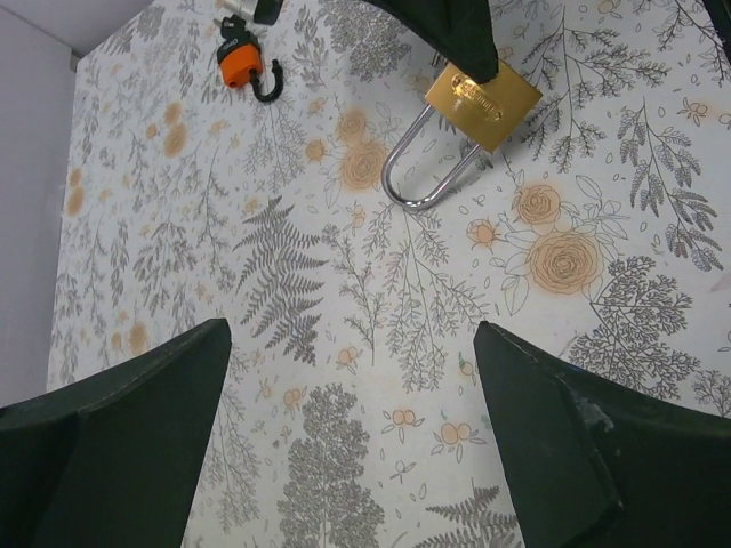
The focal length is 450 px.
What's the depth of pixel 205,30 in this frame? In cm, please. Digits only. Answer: 52
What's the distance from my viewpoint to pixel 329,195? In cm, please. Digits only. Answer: 37
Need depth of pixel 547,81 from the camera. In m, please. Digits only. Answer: 0.30
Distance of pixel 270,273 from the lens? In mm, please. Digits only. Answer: 391
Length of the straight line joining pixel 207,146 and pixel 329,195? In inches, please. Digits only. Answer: 7
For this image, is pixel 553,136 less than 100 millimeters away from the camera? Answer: No.
